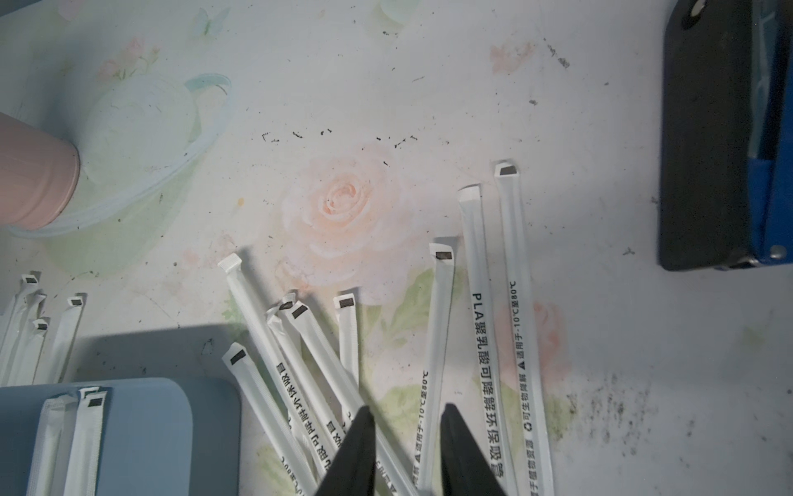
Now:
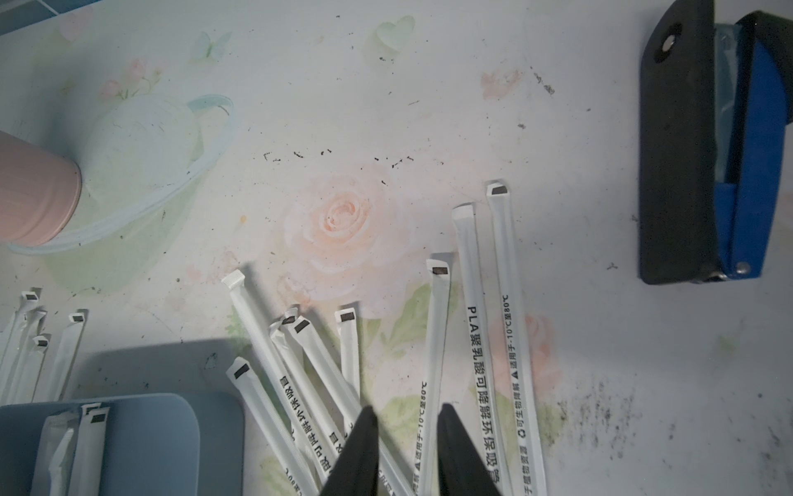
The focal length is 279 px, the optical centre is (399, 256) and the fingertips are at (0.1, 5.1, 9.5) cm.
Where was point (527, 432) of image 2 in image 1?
[533, 425]
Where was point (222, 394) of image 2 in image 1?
[218, 380]
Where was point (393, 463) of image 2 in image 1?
[392, 454]
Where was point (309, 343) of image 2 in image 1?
[307, 329]
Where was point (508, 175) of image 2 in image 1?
[518, 155]
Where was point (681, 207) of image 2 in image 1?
[708, 186]
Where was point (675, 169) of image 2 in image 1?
[703, 145]
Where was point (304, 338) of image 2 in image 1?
[302, 324]
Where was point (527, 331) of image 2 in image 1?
[536, 320]
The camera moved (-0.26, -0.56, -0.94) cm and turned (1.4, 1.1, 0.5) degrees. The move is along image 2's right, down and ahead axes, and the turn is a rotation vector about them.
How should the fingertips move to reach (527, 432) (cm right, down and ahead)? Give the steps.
Match in image 1: (533, 425)
Lens distortion: small
Without the rotation = (533, 425) rotated by (-1.4, -1.1, -0.5) degrees = (530, 432)
Shift in x = 530 - 527 = 3 px, too small to triangulate
Depth ≈ 16.3 cm
Right of the camera ≈ 7.4 cm
Down from the camera ≈ 9.5 cm
Offset = (right, down, depth) - fingertips = (7.4, 9.5, 16.3) - (0.1, 5.1, 9.5) = (7.3, 4.4, 6.8) cm
Between the fingers? no
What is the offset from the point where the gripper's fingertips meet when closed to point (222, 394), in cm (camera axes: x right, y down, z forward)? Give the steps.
Match in image 1: (218, 380)
Lens distortion: small
Without the rotation = (218, 380) rotated by (-1.4, -1.1, -0.5) degrees = (209, 392)
Shift in x = 209 - 222 = -13 px
Pixels from centre = 209 - 399 = -190 px
Depth = (focal length × move right - pixels from centre × move ahead) / shift = (279 × (-0.26) - (-190) × (-0.94)) / (-13) = (-72.54 - 178.6) / (-13) = -251.14 / (-13) = 19.3 cm
Right of the camera ≈ -12.3 cm
Down from the camera ≈ 8.9 cm
Offset = (right, down, depth) - fingertips = (-12.3, 8.9, 19.3) - (0.1, 5.1, 9.5) = (-12.4, 3.8, 9.8) cm
Between the fingers? no
